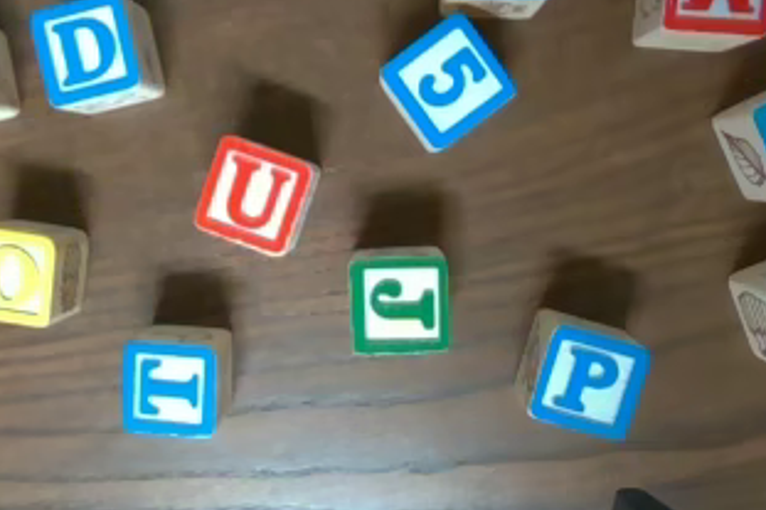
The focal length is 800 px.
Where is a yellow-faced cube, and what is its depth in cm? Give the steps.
Pixel: (23, 287)
Opposite edges: (17, 325), (30, 222)
Size in the image = √((30 - 17)² + (325 - 222)²) = 104 px
True size ≈ 3.4 cm
Depth = focal length · true size / size in the image = 800 · 3.4 / 104 = 26.2 cm
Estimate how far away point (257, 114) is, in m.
0.272
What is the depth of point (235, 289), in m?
0.281
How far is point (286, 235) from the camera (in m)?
0.246
